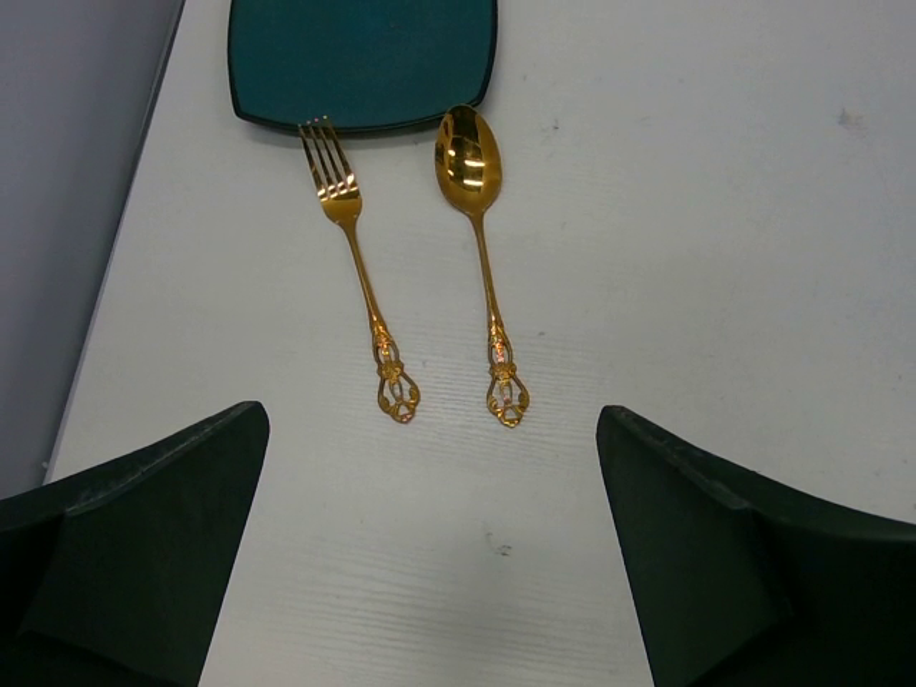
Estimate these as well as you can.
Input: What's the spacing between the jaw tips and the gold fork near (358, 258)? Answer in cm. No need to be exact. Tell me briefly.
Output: Estimated at 23 cm.
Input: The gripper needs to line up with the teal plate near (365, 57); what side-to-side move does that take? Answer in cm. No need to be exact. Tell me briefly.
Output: Approximately 5 cm left.
